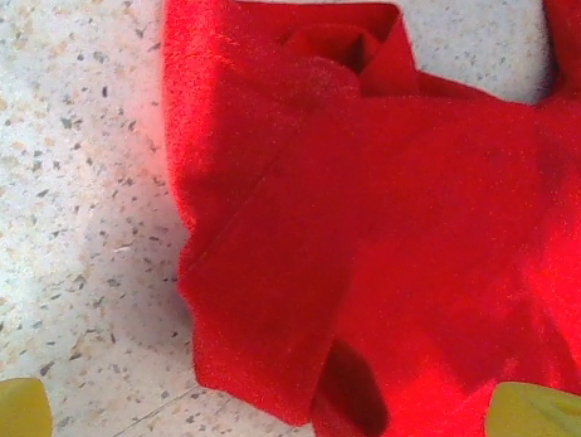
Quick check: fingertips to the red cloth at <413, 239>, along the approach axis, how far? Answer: Roughly 73 millimeters.
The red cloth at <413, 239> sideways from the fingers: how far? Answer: Approximately 47 millimeters right.
